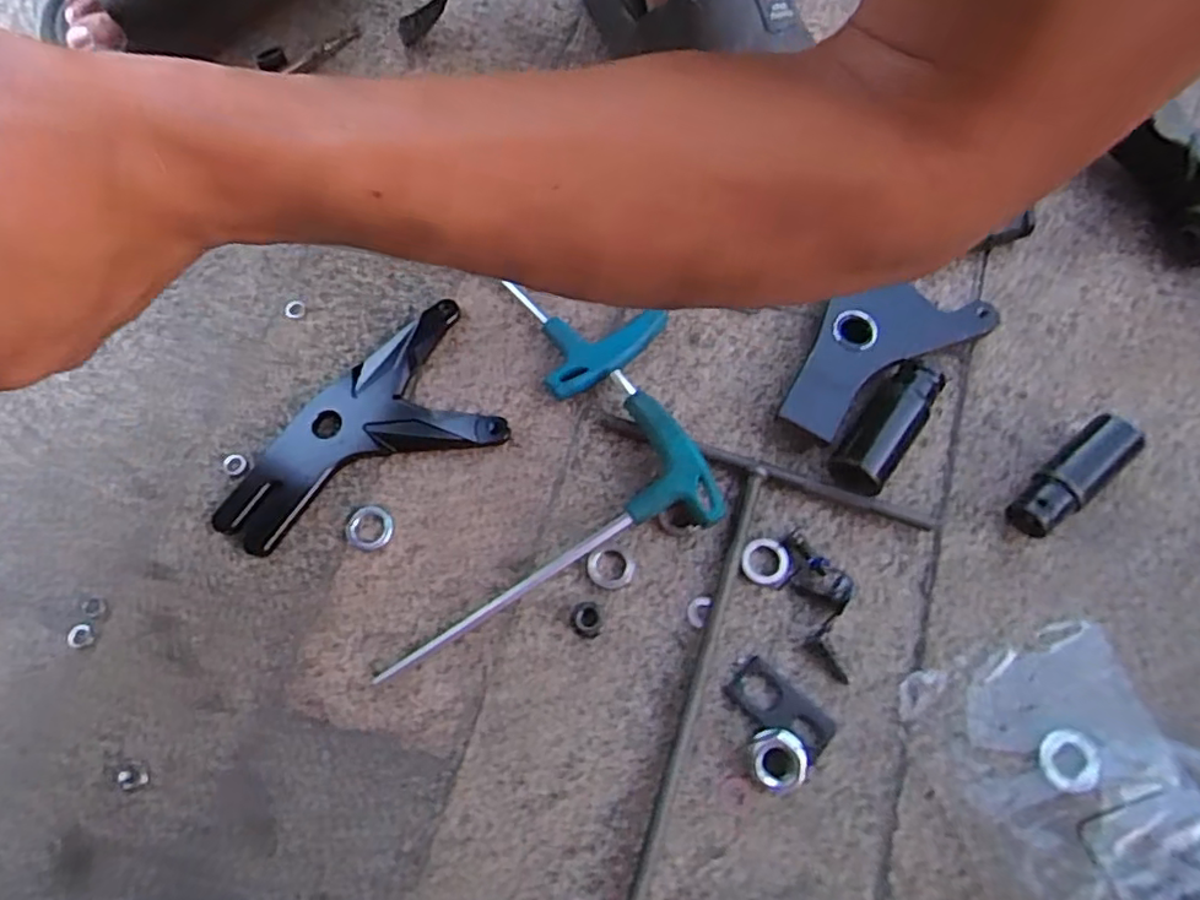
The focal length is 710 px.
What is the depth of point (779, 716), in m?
0.34
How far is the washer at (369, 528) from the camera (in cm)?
38.9
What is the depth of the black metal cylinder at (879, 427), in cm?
38.6
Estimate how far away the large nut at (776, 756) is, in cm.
33.5
